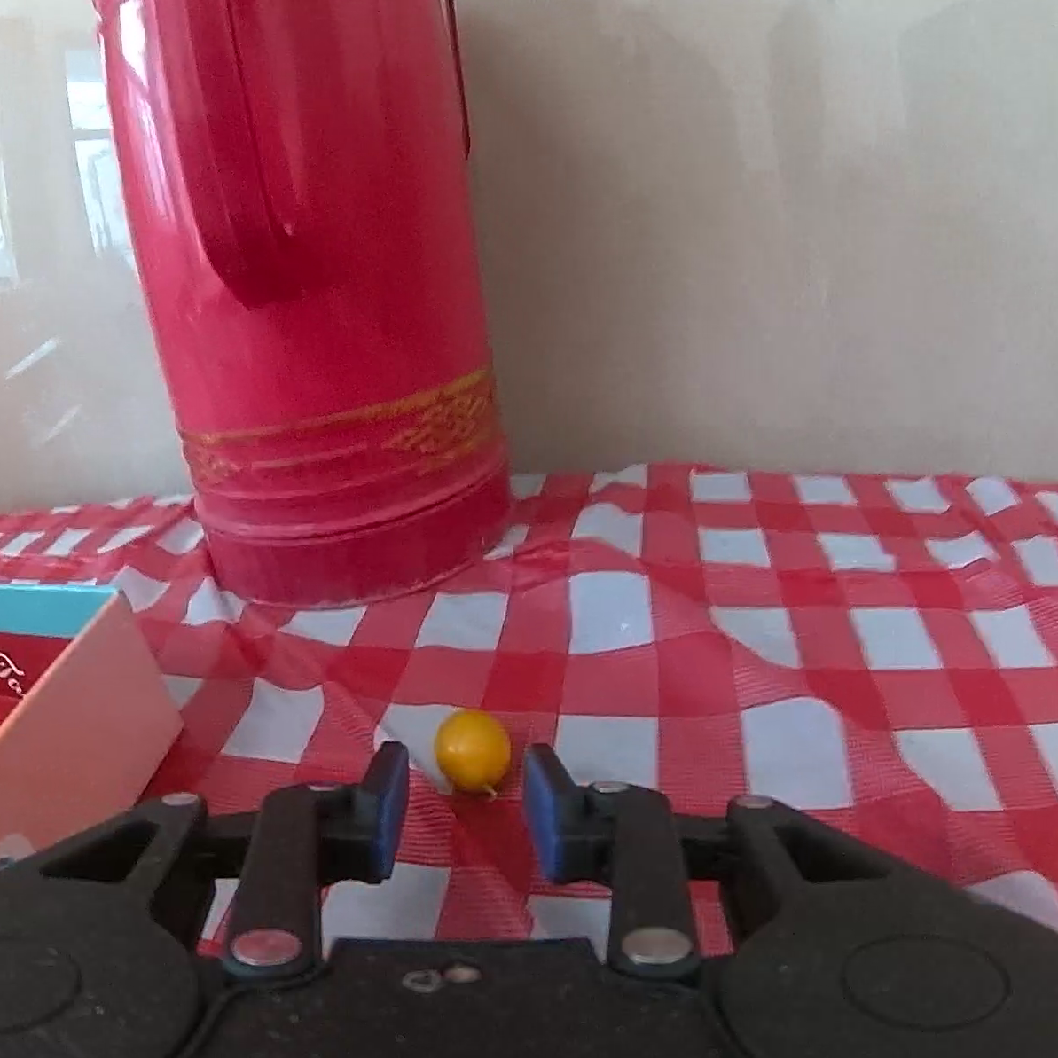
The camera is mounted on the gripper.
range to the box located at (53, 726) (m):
0.15
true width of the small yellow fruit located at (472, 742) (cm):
2
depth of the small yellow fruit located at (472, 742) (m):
0.17
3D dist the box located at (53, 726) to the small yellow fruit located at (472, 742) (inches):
4
